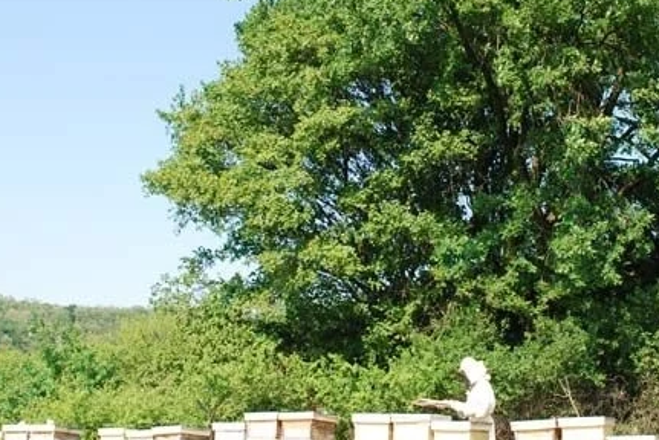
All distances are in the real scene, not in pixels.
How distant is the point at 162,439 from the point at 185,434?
1.29ft

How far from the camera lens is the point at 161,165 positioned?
78.0ft

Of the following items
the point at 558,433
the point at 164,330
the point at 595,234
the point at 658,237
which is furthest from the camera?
the point at 164,330

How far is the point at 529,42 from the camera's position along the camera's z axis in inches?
736

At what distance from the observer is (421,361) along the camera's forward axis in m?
18.5

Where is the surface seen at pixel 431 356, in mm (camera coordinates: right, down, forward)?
(1782, 2378, 18395)

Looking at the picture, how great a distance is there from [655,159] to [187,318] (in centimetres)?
1054

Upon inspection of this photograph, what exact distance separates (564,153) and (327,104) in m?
5.49

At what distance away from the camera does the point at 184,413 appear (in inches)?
703

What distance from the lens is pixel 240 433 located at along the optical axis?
15045mm

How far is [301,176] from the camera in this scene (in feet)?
67.8

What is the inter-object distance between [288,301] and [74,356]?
16.3 ft

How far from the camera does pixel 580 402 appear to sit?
18.5 meters

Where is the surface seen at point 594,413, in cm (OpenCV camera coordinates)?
(457, 335, 1811)

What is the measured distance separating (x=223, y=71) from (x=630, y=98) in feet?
31.0

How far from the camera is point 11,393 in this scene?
21.9 meters

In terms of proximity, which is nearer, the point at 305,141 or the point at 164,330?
the point at 305,141

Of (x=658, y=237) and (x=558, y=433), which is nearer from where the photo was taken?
(x=558, y=433)

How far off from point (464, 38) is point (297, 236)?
512cm

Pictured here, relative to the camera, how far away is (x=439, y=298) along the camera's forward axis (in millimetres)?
21187

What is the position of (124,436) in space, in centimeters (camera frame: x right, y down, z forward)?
(-299, 316, 1585)

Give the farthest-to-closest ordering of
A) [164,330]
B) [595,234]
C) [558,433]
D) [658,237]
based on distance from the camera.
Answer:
[164,330] → [658,237] → [595,234] → [558,433]
